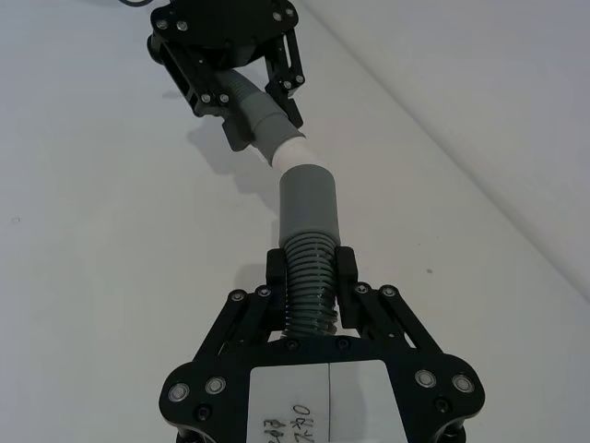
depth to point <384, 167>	41.2 centimetres
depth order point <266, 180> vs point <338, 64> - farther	point <338, 64>
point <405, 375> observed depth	10.5 centimetres
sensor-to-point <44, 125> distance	33.6 centimetres
